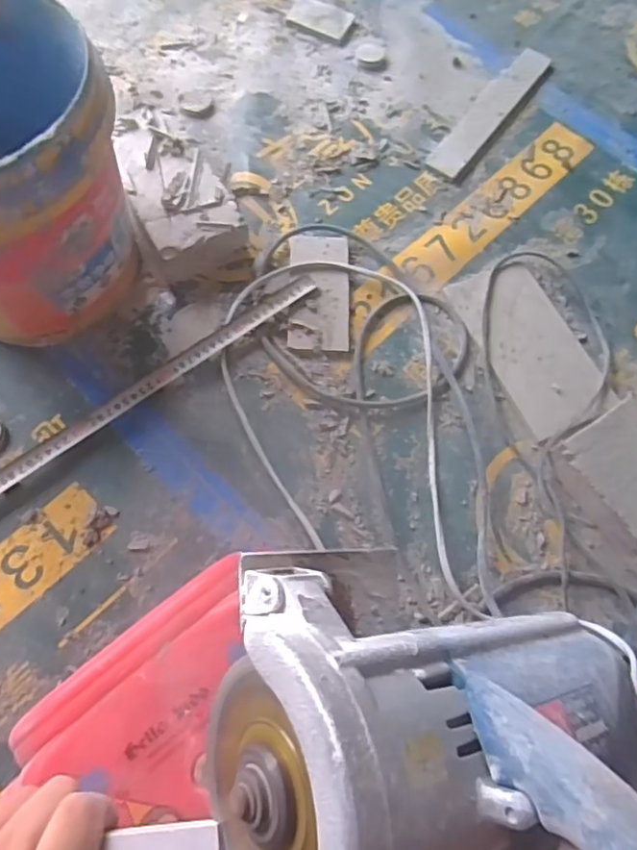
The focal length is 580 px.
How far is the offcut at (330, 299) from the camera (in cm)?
66.5
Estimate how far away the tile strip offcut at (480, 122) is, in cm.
77.7
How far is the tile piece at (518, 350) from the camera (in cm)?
65.6
